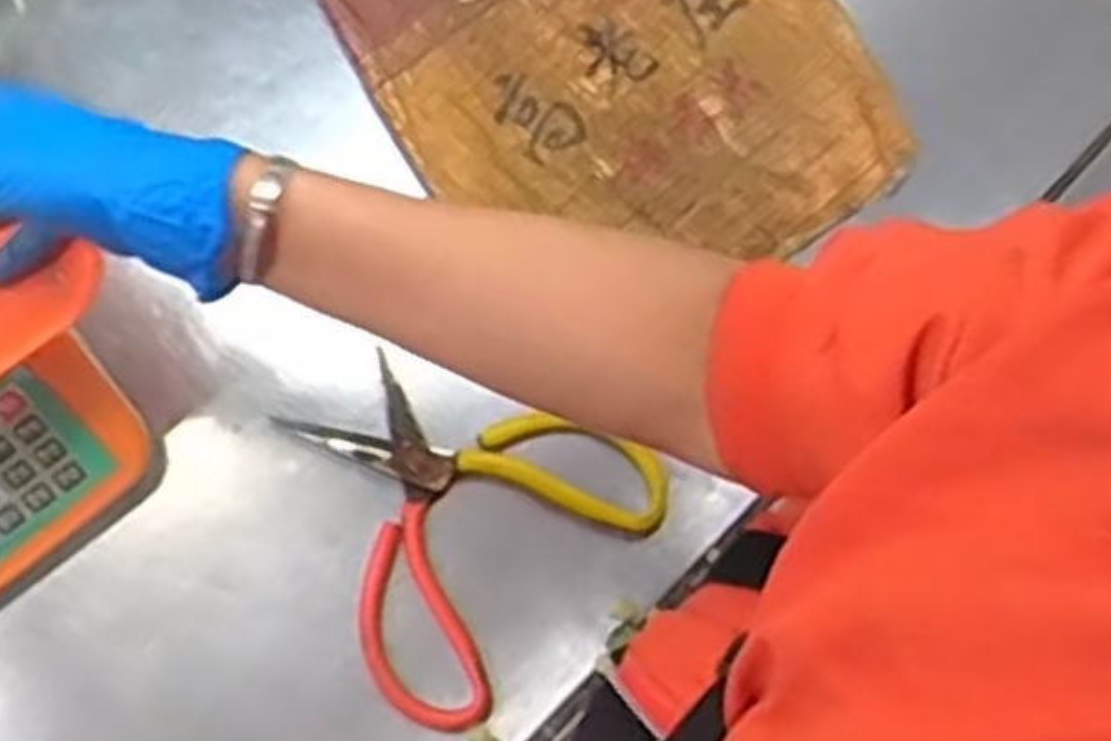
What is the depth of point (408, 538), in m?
0.599
